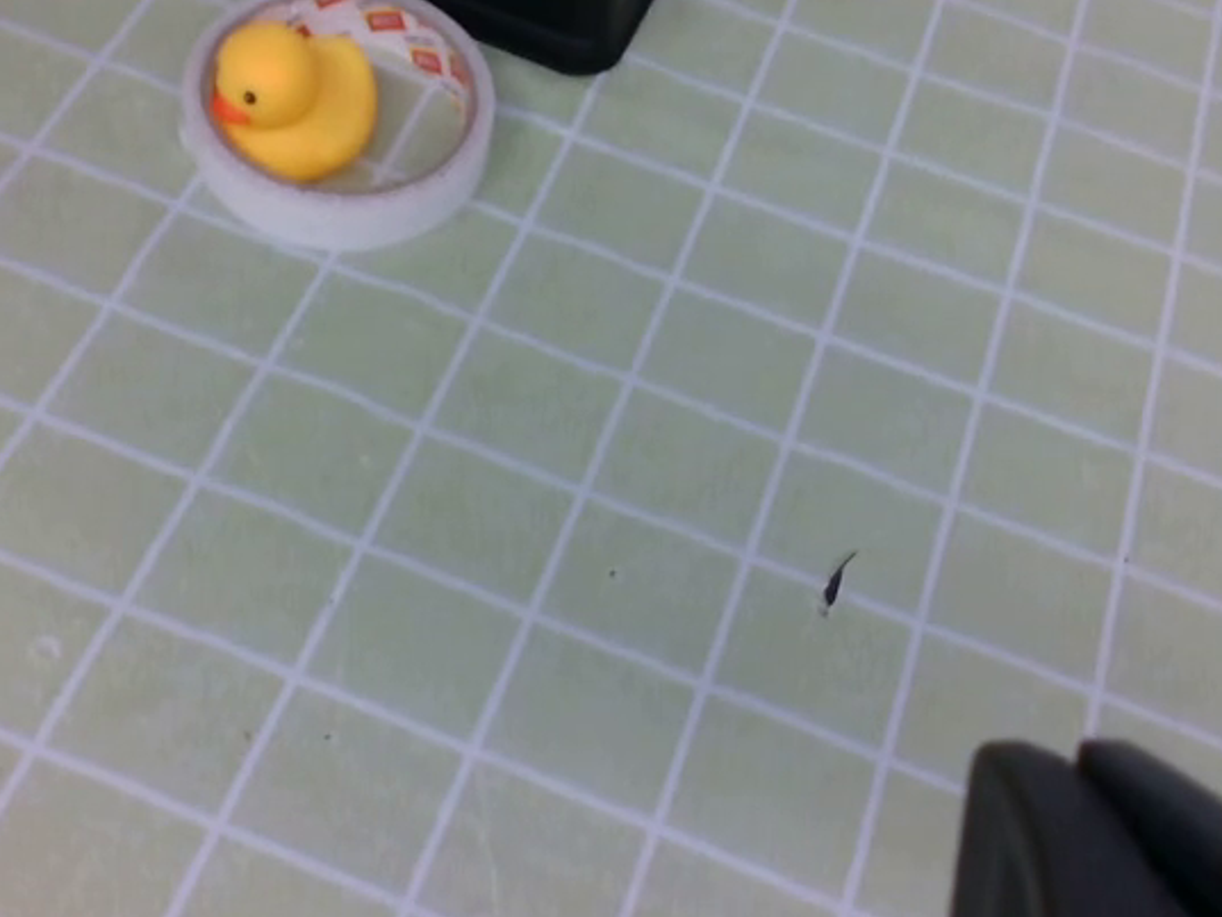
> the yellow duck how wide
Around 5.0 centimetres.
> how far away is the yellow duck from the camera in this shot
Around 39.5 centimetres.
